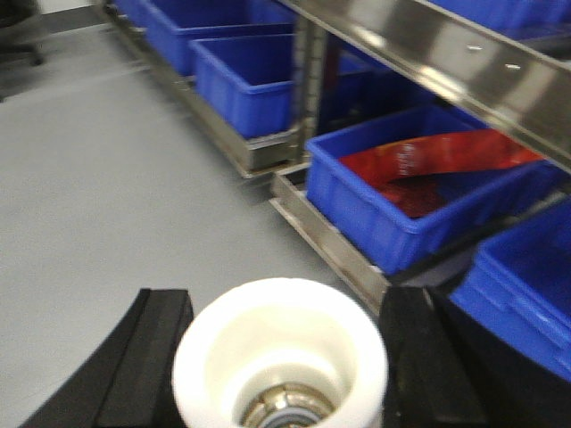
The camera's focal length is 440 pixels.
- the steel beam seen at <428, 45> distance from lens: 65.7 cm
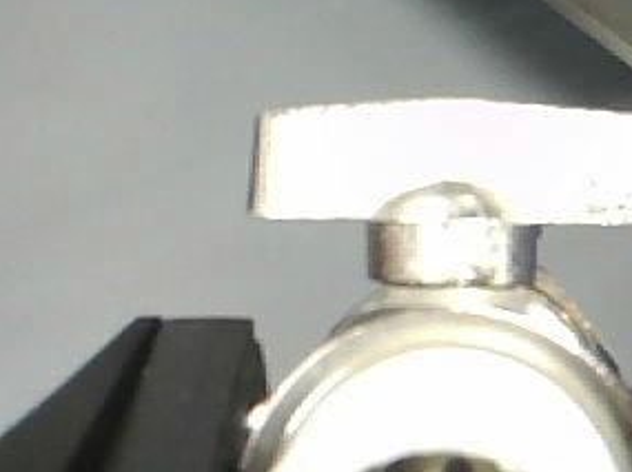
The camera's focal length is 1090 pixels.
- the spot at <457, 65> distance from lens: 174.1 cm
